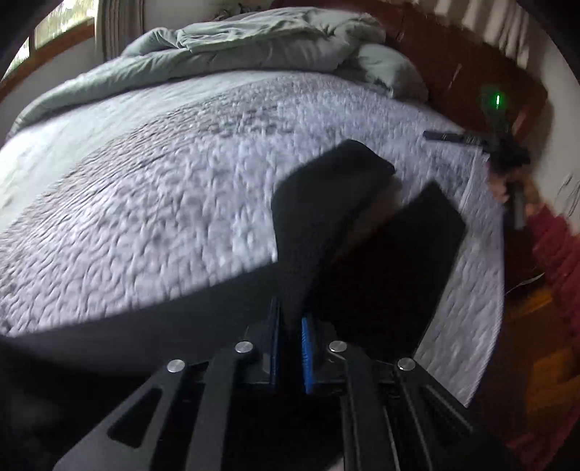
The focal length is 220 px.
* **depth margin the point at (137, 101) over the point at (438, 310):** 216 millimetres.
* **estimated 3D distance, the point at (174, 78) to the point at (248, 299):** 852 millimetres.
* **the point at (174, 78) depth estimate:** 564 millimetres.
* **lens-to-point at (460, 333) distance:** 236 millimetres.
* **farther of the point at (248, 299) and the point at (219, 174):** The point at (219, 174).
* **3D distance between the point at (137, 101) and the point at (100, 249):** 576 millimetres.
